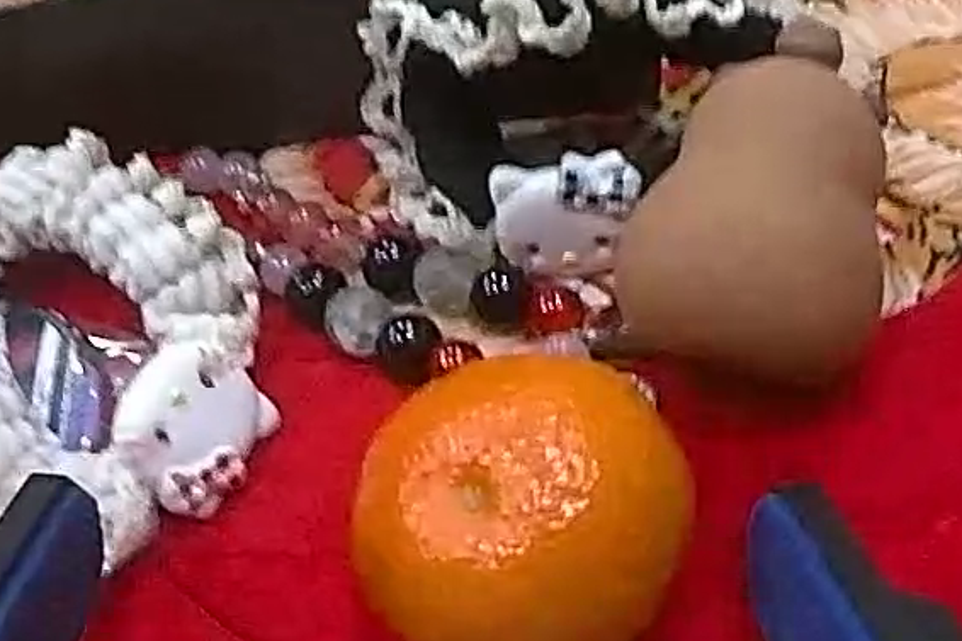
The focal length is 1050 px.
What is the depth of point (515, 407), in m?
0.108
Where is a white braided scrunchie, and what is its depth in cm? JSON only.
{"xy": [85, 288], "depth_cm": 16.7}
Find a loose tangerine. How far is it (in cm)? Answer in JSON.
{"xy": [522, 517], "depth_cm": 10.1}
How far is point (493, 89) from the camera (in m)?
0.157
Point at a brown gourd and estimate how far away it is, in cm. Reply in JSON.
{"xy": [757, 245], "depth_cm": 11.8}
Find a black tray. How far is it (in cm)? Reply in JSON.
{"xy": [136, 50], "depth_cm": 16.9}
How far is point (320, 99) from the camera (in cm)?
17.5
